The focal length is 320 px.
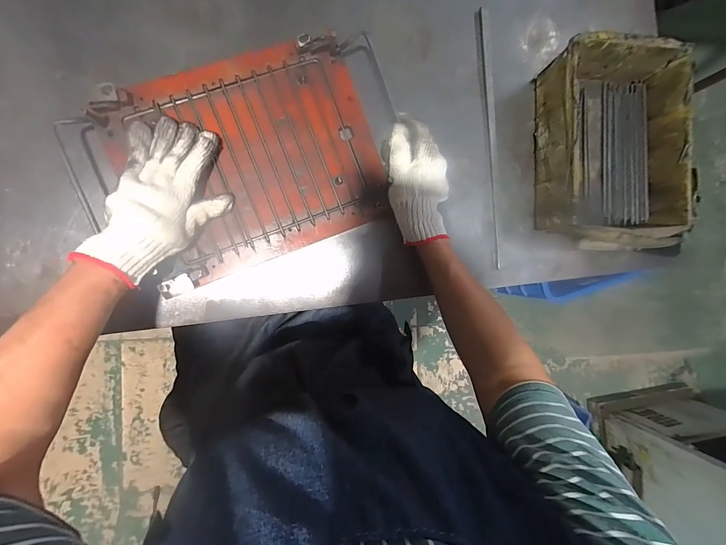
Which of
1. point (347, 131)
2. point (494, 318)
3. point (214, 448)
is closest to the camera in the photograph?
point (214, 448)

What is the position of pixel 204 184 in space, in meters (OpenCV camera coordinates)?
(-0.192, -0.106, 0.384)

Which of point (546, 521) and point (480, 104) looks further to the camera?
point (480, 104)

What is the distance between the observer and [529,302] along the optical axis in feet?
3.779

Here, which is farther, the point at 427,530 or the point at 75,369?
the point at 75,369

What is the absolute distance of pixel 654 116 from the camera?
44.9 cm

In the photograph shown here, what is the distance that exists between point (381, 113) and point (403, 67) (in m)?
0.083

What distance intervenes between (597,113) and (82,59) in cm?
68.0

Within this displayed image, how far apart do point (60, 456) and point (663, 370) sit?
7.173 ft

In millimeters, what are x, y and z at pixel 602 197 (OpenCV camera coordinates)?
(354, -111, 466)

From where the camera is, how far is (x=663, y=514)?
0.975m

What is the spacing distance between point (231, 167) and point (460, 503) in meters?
0.400

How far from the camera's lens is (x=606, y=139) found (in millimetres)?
466

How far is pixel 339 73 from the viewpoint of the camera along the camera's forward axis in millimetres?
401

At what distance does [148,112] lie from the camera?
1.217 feet

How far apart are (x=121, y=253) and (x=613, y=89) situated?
2.202 feet

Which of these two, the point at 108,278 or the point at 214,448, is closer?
the point at 214,448

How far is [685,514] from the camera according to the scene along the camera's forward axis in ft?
2.968

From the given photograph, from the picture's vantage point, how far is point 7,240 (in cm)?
36.5

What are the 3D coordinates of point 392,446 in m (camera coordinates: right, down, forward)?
(0.022, 0.132, 0.241)

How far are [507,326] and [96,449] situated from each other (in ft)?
4.288

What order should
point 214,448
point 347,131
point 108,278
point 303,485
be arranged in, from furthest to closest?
point 347,131, point 108,278, point 214,448, point 303,485

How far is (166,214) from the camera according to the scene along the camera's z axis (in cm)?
33.1
